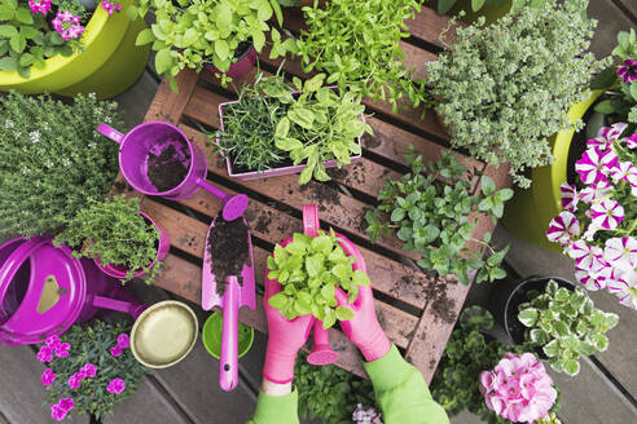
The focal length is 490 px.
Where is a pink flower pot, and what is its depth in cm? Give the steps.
Position in the image: (140, 272)
Edges: (106, 274), (167, 237)
Span in pixels = √((167 - 106)² + (274 - 237)²) = 71 px
Real span ≈ 10.8 cm
Depth = focal length × real span / span in pixels = 490 × 10.8 / 71 = 74.5 cm
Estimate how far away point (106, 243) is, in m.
0.690
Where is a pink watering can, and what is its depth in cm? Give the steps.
Position in the image: (183, 151)
Edges: (100, 124), (245, 208)
Span in pixels = √((245 - 100)² + (208 - 124)²) = 168 px
Real span ≈ 24.7 cm
Depth = focal length × real span / span in pixels = 490 × 24.7 / 168 = 72.0 cm
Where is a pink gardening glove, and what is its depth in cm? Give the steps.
Position in the image: (363, 314)
Edges: (345, 237), (373, 360)
Span in pixels = √((373 - 345)² + (360 - 237)²) = 126 px
Real span ≈ 18.0 cm
Depth = focal length × real span / span in pixels = 490 × 18.0 / 126 = 70.0 cm
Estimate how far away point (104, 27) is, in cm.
75.1
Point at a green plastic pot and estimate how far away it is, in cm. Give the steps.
Position in the image: (544, 189)
Edges: (522, 239), (593, 91)
Span in pixels = √((593 - 522)² + (239 - 91)²) = 164 px
Real span ≈ 26.8 cm
Depth = focal length × real span / span in pixels = 490 × 26.8 / 164 = 80.1 cm
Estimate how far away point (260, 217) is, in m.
0.753
